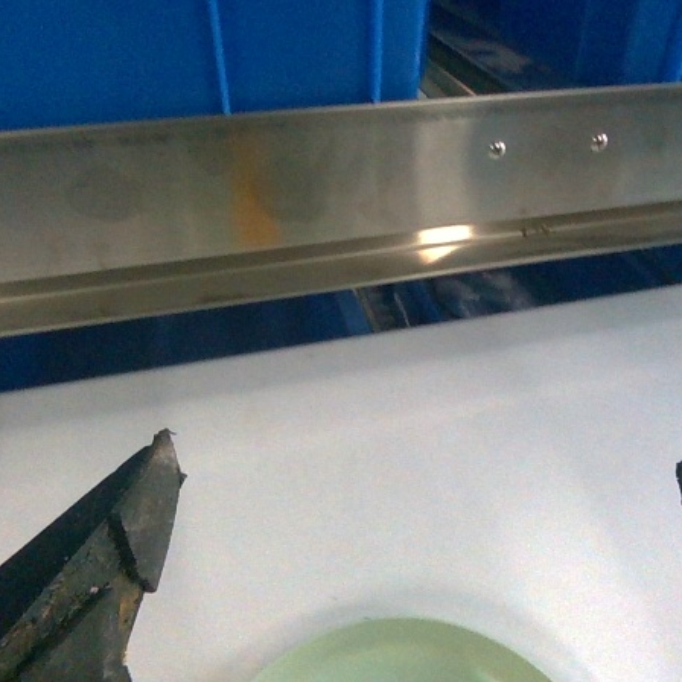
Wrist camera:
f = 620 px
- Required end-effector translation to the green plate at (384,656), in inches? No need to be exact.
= left 0, down 8, forward 3
